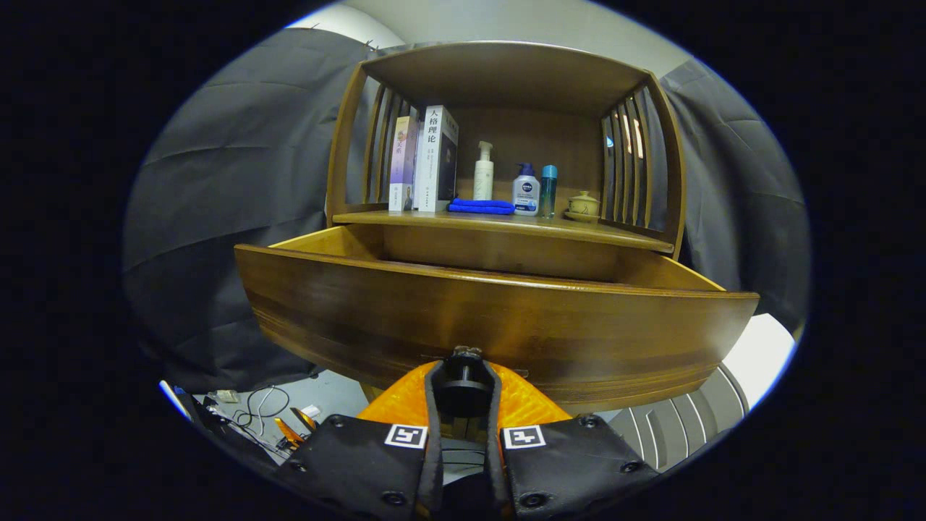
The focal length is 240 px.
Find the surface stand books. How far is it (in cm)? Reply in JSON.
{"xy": [424, 160], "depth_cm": 41.3}
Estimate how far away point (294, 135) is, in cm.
59.9
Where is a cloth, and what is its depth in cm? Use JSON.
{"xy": [481, 206], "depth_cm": 46.6}
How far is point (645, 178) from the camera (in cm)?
30.6
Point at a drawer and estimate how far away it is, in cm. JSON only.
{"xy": [499, 325], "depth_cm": 13.6}
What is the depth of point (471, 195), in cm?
61.3
